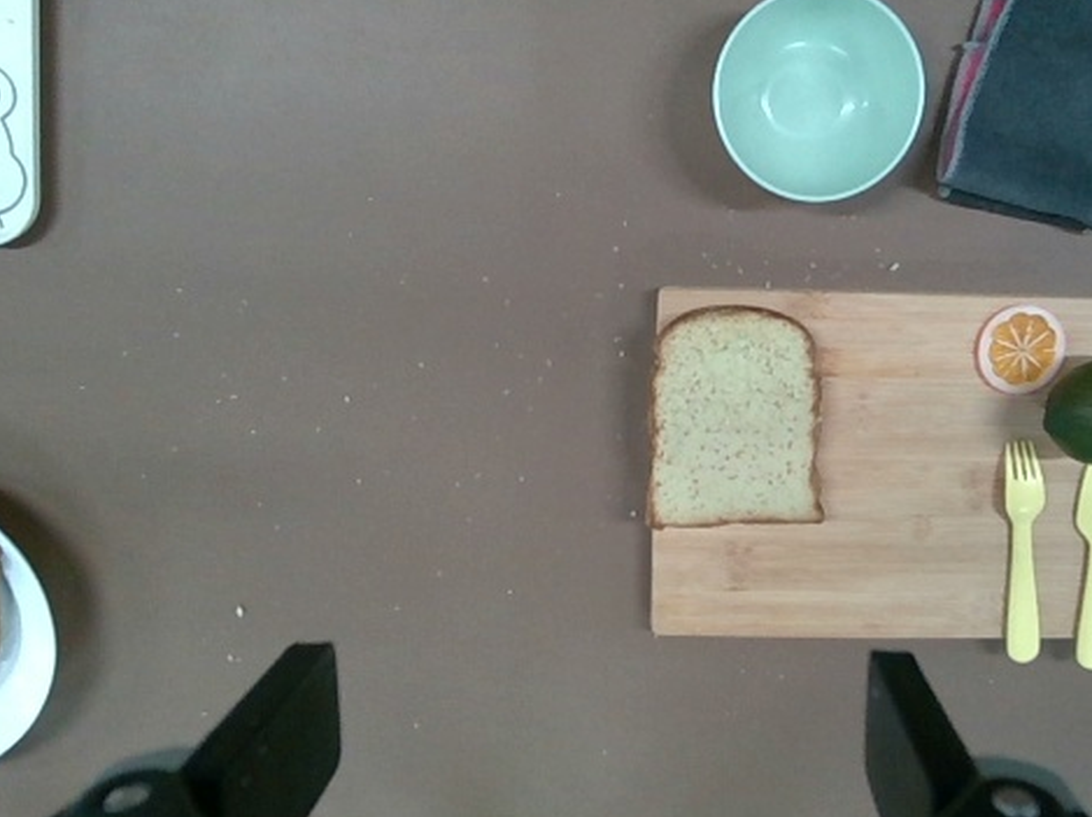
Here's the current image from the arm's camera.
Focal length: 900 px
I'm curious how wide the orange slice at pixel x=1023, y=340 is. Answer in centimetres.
It measures about 5.7 centimetres.
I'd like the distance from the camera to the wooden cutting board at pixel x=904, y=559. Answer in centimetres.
Estimated at 60.3 centimetres.
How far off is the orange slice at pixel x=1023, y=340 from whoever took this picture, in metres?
0.571 metres from the camera.
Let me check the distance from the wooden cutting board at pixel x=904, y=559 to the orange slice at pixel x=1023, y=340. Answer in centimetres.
About 16.4 centimetres.
